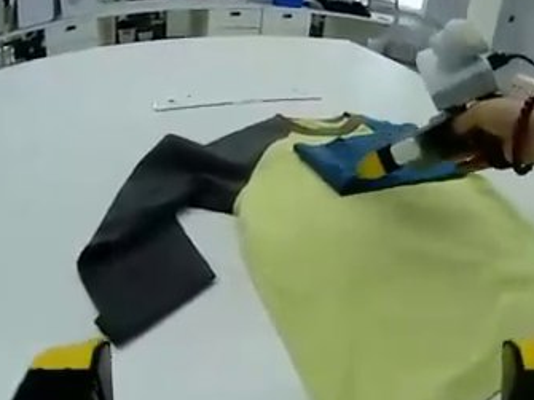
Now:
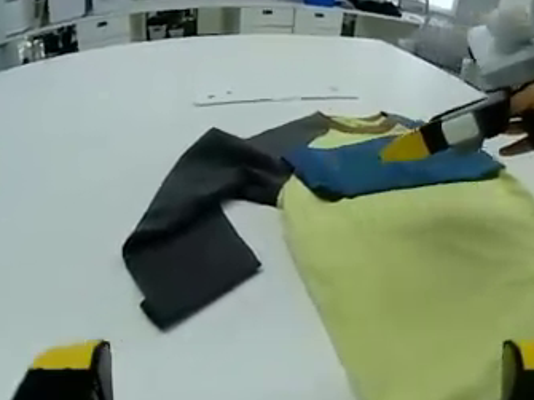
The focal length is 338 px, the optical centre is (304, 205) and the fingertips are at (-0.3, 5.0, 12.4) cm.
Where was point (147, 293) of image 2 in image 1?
[101, 309]
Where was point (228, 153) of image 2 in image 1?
[185, 161]
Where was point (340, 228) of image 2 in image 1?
[299, 234]
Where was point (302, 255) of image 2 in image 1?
[258, 264]
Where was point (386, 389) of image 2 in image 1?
out of view
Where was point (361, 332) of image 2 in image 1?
[320, 343]
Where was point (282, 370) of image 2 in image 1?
[239, 385]
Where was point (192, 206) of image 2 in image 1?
[145, 217]
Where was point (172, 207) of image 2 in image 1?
[126, 219]
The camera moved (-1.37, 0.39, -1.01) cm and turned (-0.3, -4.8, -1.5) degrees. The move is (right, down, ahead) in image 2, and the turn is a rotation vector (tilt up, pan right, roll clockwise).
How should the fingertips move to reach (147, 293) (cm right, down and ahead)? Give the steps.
Match in image 1: (101, 309)
Lens distortion: too large to triangulate
Depth by eye: about 22.3 cm
Right of the camera: about -11.6 cm
Down from the camera: about 6.5 cm
From the fingertips = (right, down, depth) - fingertips = (-11.6, 6.5, 22.3) - (-0.3, 5.0, 12.4) = (-11.3, 1.5, 9.9) cm
Between the fingers? no
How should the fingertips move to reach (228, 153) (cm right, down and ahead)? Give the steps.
Match in image 1: (185, 161)
Lens distortion: too large to triangulate
Depth by eye: about 35.8 cm
Right of the camera: about -8.2 cm
Down from the camera: about -5.6 cm
From the fingertips = (right, down, depth) - fingertips = (-8.2, -5.6, 35.8) - (-0.3, 5.0, 12.4) = (-7.9, -10.6, 23.4) cm
Between the fingers? no
